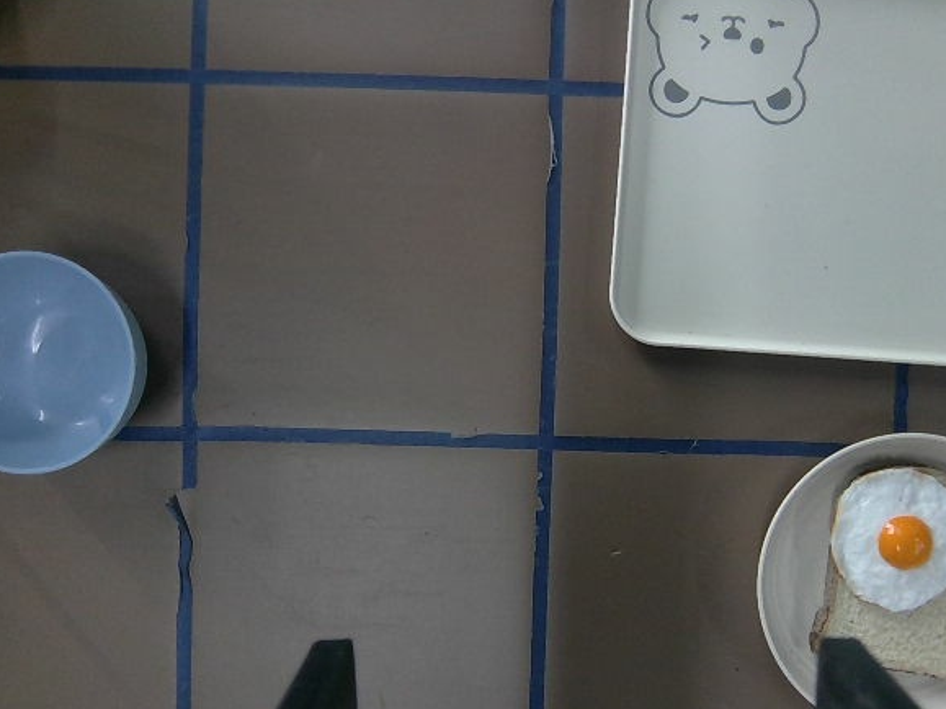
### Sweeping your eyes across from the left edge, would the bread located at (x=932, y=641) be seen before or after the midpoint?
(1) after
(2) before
(1) after

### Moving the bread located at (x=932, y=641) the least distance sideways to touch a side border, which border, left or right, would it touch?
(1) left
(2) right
(2) right

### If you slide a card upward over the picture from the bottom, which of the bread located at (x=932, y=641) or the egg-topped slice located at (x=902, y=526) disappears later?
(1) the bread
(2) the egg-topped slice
(2) the egg-topped slice

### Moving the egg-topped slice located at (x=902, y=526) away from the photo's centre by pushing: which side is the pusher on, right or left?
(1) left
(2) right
(1) left

